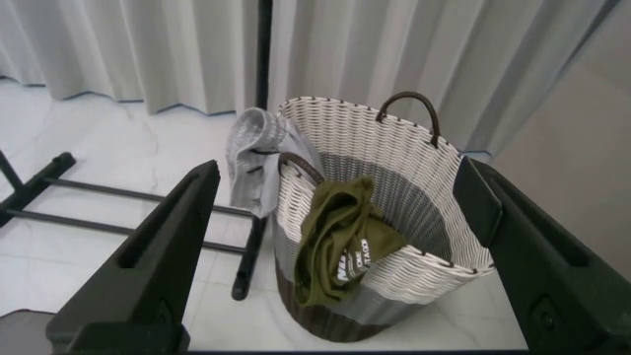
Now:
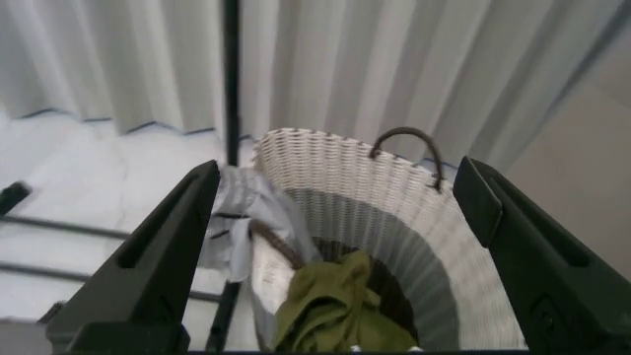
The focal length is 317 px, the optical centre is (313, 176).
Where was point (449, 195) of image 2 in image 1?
[445, 150]
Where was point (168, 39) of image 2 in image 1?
[196, 27]
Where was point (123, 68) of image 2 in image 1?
[155, 54]
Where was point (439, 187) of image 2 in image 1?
[436, 143]
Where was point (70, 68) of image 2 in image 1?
[107, 54]
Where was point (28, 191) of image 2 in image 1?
[74, 161]
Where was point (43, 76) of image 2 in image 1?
[83, 62]
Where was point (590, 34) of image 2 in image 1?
[583, 20]
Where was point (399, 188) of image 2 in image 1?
[402, 147]
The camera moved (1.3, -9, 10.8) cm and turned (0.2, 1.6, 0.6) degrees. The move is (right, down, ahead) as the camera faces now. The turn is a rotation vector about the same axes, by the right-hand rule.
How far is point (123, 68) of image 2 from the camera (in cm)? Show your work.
Same point in image 1: (155, 54)
Lens distortion: small
With the camera's turn undone = (155, 54) rotated by (-0.2, -1.6, -0.6) degrees = (143, 55)
Parallax in x = 143 - 123 = 20 px
Pixels from centre = 143 - 313 = -170 px
Depth = (focal length * move right - pixels from centre * move ahead) / parallax = (317 * 1.3 - (-170) * 10.8) / 20 = (412.1 - (-1836)) / 20 = 2248.1 / 20 = 112.4 cm
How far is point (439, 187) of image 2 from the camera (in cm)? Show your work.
Same point in image 1: (436, 143)
Lens distortion: small
With the camera's turn undone = (436, 143) rotated by (-0.2, -1.6, -0.6) degrees = (426, 143)
Parallax in y = 143 - 187 = -44 px
Pixels from centre = 143 - 176 = -33 px
Depth = (focal length * move down - pixels from centre * move ahead) / parallax = (317 * (-9) - (-33) * 10.8) / (-44) = (-2853 - (-356.4)) / (-44) = -2496.6 / (-44) = 56.7 cm
